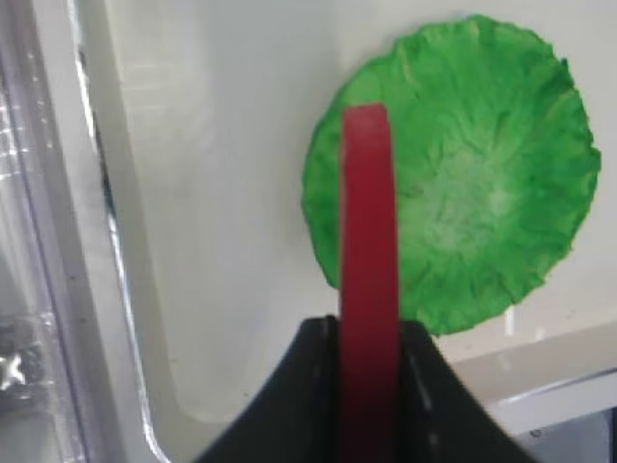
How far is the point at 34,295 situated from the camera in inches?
9.75

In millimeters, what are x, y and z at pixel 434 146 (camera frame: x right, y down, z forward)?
(46, -31, 247)

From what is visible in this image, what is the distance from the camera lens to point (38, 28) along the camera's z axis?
0.740 feet

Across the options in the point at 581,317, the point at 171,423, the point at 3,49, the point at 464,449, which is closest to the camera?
the point at 464,449

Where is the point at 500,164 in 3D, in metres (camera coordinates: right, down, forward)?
(0.074, -0.026, 0.256)

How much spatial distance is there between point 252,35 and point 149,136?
0.05m

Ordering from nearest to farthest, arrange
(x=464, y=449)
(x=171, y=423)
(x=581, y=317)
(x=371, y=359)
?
(x=464, y=449) < (x=371, y=359) < (x=171, y=423) < (x=581, y=317)

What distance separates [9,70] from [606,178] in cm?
24.4

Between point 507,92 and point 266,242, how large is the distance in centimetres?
10.7

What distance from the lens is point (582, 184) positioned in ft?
0.87

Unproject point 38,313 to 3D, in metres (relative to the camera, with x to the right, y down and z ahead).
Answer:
(-0.094, 0.028, 0.249)

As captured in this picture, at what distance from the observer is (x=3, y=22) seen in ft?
0.73

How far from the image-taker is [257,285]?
266 millimetres

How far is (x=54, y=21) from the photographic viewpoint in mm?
226

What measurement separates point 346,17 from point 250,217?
8.3cm

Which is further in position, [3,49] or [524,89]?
[524,89]

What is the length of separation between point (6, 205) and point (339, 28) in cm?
13.1

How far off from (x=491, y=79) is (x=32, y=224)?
169 mm

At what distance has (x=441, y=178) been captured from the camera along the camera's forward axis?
25.1 cm

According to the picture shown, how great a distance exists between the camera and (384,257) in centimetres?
10.4

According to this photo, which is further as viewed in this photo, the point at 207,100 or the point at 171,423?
the point at 171,423

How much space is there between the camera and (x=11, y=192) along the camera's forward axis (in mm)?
238

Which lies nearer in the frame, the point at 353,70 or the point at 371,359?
the point at 371,359
